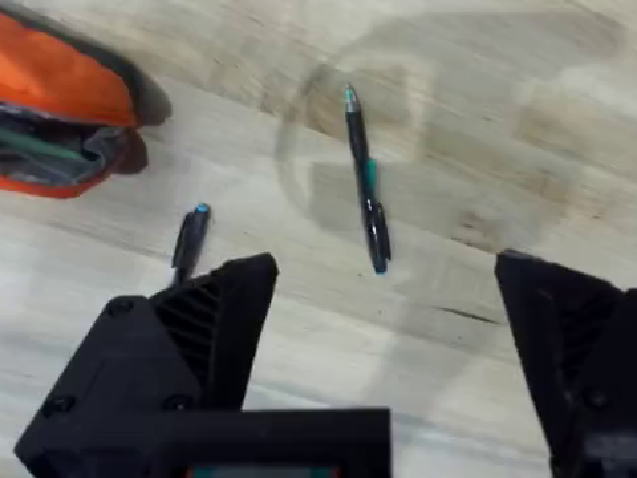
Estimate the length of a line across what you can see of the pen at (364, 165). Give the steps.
True size: about 14.3 cm
Edges: (350, 85), (383, 272)
Size in pixels = sqrt((383 - 350)^2 + (272 - 85)^2) = 190 px
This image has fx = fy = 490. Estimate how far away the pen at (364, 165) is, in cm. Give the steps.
Distance from the camera = focal length * true size / size in pixels = 490 * 14.3 / 190 = 36.9 cm
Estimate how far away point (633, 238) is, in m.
0.396
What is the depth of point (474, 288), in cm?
40.2
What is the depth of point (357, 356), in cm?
41.6
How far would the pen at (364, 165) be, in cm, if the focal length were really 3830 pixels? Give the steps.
Distance from the camera = focal length * true size / size in pixels = 3830 * 14.3 / 190 = 288.3 cm
